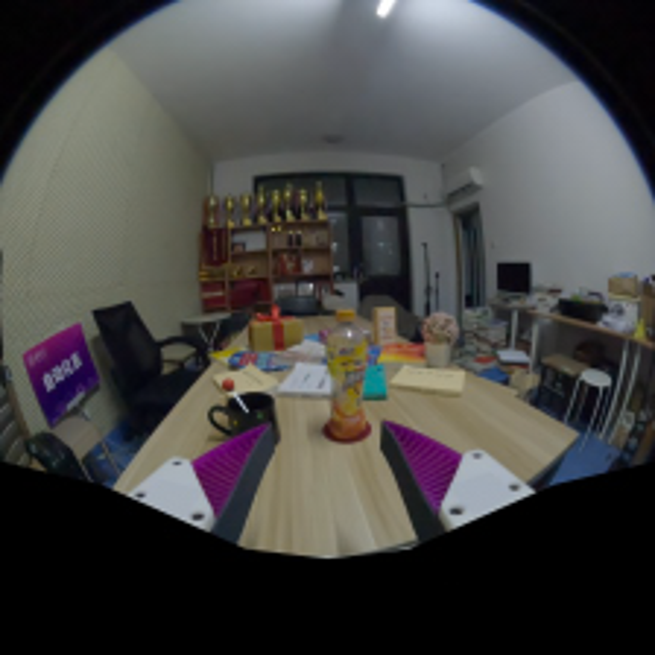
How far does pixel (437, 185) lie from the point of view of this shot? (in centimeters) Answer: 358.3 centimeters
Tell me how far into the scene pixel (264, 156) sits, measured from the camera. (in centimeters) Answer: 321.1 centimeters
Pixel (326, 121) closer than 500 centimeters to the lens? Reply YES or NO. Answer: YES
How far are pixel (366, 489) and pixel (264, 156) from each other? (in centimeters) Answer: 419.9 centimeters
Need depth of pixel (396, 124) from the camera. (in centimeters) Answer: 242.3 centimeters
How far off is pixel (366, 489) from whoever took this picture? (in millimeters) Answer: 290 millimeters
